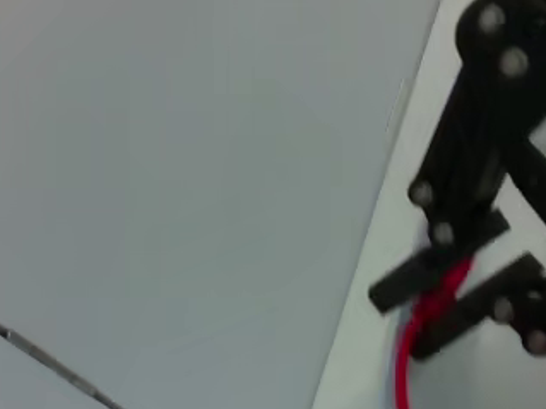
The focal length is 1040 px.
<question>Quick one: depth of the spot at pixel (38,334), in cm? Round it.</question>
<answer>39</answer>
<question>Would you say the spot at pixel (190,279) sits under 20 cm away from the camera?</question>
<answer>No.</answer>
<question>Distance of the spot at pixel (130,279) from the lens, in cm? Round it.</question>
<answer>43</answer>
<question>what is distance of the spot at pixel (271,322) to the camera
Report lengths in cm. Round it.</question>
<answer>49</answer>
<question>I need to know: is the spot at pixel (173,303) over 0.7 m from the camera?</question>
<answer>No.</answer>
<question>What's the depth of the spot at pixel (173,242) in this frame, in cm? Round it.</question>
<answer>45</answer>
